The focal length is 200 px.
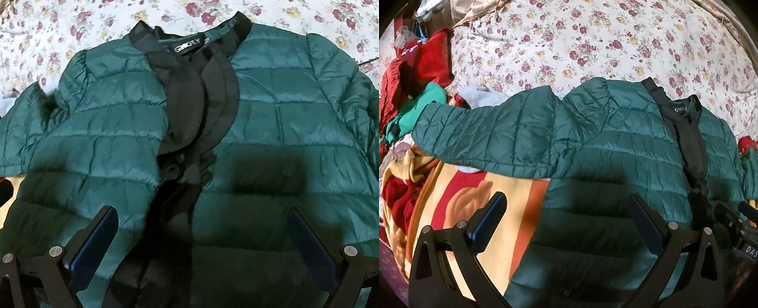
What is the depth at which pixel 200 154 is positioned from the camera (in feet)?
0.590

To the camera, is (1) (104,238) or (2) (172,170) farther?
(2) (172,170)

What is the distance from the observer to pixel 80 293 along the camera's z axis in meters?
0.115

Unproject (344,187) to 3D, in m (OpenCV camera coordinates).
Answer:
(0.139, 0.032, 0.140)

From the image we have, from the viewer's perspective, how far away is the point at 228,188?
163 millimetres

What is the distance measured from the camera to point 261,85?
208 mm

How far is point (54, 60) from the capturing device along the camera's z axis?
0.337 metres

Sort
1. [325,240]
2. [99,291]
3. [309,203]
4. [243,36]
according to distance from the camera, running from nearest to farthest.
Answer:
[325,240], [99,291], [309,203], [243,36]

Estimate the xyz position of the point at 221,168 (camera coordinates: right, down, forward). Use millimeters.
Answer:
(28, 13, 172)

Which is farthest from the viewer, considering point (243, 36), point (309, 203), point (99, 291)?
point (243, 36)

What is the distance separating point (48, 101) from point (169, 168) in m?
0.263

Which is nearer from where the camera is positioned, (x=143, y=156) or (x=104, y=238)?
(x=104, y=238)

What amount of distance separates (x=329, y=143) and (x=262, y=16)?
224mm

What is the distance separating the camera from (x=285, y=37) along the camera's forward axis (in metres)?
0.213

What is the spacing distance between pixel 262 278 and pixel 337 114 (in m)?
0.177

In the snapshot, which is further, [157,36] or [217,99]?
[157,36]

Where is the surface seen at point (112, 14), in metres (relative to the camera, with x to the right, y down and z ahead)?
(-0.145, -0.253, 0.280)

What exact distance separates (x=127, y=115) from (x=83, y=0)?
0.998 feet

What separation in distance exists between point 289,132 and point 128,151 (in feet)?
0.535

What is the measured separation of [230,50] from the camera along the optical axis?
0.228 meters

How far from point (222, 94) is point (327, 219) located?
0.529 ft

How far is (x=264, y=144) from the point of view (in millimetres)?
180

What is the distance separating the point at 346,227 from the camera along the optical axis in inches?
4.62
